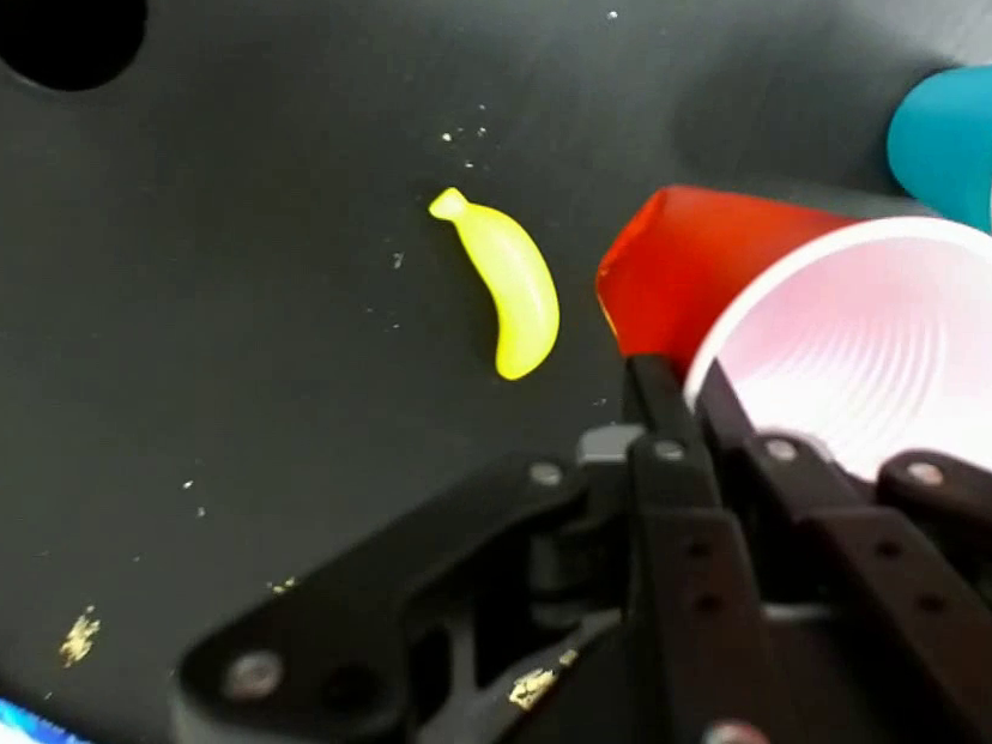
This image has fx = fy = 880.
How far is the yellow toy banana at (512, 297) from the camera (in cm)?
42.7
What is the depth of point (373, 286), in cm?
42.5
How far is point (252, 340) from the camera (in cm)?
42.9
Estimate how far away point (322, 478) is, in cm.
46.0
